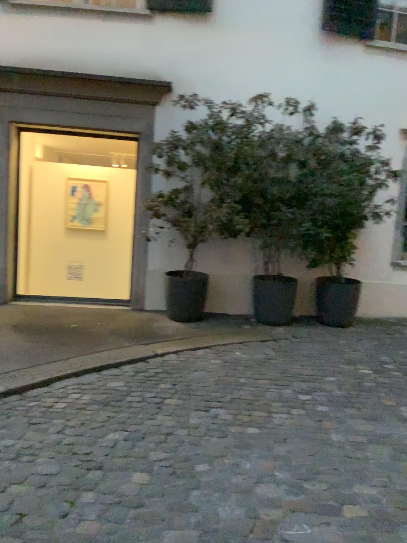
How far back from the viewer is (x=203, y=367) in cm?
378

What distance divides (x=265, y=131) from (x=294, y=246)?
1264 millimetres

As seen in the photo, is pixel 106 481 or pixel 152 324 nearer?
pixel 106 481

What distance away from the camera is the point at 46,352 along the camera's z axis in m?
3.86

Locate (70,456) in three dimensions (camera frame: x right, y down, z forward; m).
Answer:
(-0.70, 1.00, 2.36)

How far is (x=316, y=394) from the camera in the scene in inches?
128

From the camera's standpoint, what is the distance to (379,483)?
2.19m

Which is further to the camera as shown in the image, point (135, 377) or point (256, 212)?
point (256, 212)

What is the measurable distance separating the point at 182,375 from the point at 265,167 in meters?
2.43

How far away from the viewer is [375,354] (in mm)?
4246

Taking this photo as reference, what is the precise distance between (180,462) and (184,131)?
3.26 metres

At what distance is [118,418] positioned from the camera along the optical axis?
110 inches

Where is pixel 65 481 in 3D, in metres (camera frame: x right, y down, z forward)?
(-0.65, 1.03, 2.14)

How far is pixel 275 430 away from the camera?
2.69 meters

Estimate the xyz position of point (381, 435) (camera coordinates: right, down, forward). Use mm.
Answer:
(1065, 1008, 2676)

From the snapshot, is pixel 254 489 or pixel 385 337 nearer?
pixel 254 489

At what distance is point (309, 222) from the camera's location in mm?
4891

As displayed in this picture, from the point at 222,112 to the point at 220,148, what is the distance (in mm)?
365

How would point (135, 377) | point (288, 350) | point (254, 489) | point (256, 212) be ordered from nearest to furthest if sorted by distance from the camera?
point (254, 489) → point (135, 377) → point (288, 350) → point (256, 212)

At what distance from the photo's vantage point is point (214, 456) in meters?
2.39

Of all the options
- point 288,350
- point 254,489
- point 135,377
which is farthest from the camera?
point 288,350

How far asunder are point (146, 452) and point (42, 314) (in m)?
2.99

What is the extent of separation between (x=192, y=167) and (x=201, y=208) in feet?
1.43
